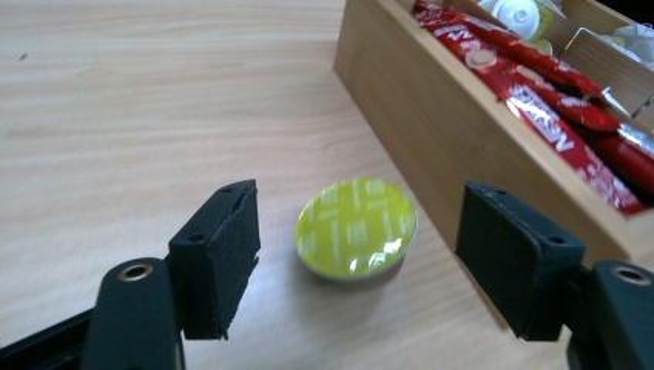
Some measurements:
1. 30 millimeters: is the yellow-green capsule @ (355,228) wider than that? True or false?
true
